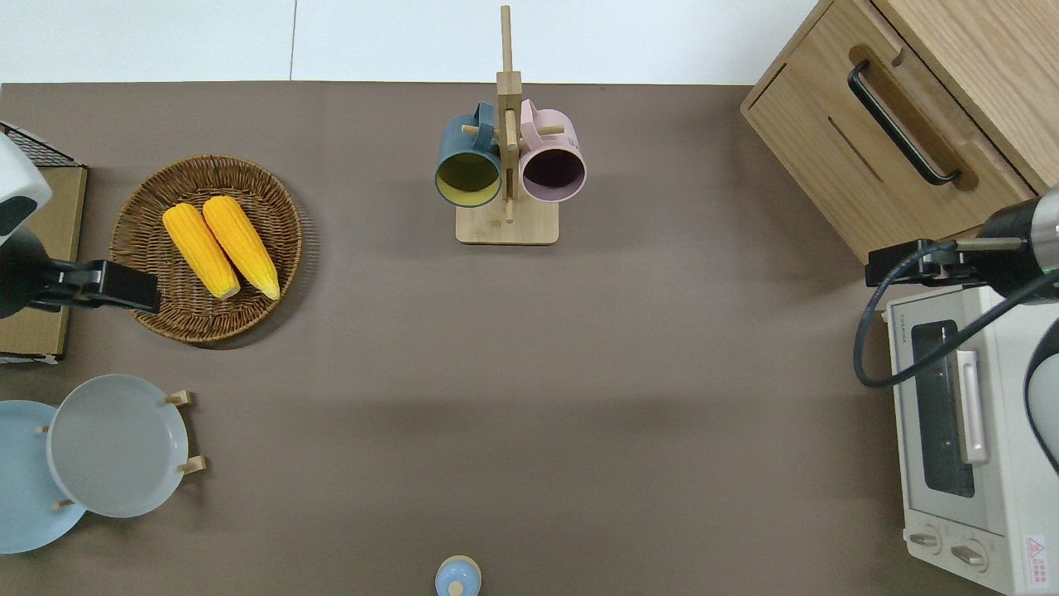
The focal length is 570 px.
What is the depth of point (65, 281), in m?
0.432
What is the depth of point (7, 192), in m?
0.347
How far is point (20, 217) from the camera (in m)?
0.360
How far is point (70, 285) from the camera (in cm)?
43.3
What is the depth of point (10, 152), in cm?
35.5
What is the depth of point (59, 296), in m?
0.445
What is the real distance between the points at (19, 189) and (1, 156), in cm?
2.5
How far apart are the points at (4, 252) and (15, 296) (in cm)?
3.4
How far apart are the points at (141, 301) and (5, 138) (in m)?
0.149
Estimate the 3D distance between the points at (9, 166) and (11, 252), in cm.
7.0
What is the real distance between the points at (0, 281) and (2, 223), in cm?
5.5
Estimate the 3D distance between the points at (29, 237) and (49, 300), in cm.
5.5
